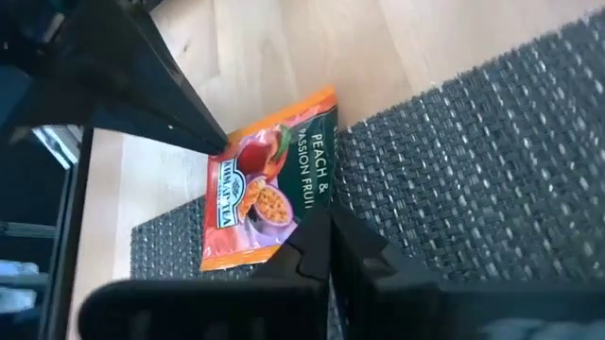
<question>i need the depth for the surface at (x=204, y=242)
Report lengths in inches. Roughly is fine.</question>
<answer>6 in</answer>
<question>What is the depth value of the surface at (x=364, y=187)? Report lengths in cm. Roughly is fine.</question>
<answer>11 cm</answer>
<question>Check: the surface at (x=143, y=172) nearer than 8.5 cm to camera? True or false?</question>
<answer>false</answer>
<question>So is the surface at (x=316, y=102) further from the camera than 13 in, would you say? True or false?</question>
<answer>false</answer>
